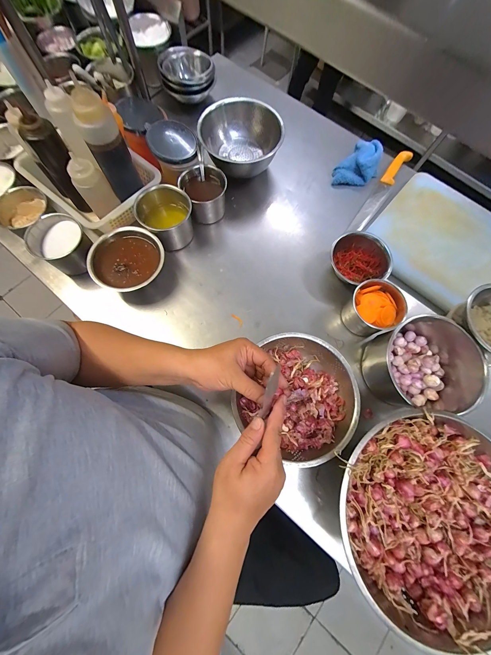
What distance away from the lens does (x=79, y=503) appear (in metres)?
0.193

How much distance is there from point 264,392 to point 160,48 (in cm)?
107.2

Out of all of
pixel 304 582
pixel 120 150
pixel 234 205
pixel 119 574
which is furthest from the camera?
pixel 234 205

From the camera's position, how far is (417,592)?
39.0cm

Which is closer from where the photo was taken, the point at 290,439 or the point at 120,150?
the point at 290,439

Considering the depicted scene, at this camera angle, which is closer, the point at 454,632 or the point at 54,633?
the point at 54,633

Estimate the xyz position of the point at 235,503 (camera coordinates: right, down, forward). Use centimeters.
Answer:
(-1.1, 19.5, 25.7)

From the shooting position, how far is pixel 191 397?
0.507 meters

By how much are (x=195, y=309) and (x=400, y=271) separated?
0.560m

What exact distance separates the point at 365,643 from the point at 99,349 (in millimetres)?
1836

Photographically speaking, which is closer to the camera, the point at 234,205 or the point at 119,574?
the point at 119,574

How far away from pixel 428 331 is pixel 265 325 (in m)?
0.400

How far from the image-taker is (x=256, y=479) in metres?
0.261

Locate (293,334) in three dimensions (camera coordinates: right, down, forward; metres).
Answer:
(0.103, 0.015, 0.503)

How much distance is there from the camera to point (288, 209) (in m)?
0.707

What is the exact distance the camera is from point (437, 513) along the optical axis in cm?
40.1

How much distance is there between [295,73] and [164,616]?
250.9 cm

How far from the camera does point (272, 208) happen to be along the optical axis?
2.338 ft

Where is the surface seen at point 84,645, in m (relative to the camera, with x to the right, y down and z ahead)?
(-0.115, 0.227, 0.166)

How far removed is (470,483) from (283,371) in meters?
0.397

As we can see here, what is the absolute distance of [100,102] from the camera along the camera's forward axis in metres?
0.453

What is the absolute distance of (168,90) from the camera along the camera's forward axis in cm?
79.3

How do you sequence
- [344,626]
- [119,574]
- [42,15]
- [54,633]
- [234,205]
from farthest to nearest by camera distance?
1. [344,626]
2. [42,15]
3. [234,205]
4. [119,574]
5. [54,633]
